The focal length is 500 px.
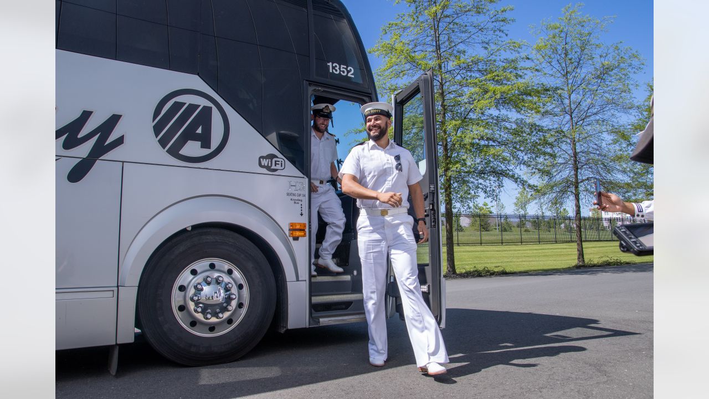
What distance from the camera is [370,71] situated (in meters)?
5.62

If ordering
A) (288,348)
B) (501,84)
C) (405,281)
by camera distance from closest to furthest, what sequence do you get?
(405,281) → (288,348) → (501,84)

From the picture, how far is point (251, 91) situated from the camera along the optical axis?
456cm

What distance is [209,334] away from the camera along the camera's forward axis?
4125 millimetres

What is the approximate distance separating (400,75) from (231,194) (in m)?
10.1

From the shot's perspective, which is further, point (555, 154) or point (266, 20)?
point (555, 154)

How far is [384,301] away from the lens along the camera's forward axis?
4.33 m

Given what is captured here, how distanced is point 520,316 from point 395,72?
852 centimetres

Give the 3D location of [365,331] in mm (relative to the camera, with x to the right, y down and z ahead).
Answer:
(137, 1592, 6023)

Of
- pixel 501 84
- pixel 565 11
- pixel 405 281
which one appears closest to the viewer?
pixel 405 281

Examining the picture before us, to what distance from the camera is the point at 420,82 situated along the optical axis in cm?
493

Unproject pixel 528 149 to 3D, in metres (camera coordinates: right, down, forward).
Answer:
(4.88, -1.39, 14.05)

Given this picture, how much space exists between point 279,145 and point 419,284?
5.91 feet

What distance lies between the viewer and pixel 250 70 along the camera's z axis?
4582mm

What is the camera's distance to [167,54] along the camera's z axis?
4.14m

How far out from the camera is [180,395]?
3.43 m

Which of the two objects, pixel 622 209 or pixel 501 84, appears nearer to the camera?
pixel 622 209

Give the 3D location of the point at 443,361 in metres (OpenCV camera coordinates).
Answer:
(0.69, 1.24, 3.84)

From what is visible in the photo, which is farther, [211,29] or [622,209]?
[211,29]

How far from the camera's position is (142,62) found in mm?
4035

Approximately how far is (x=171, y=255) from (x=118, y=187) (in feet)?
2.20

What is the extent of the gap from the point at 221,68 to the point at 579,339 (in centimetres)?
449

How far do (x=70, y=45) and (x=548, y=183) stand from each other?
15579 millimetres
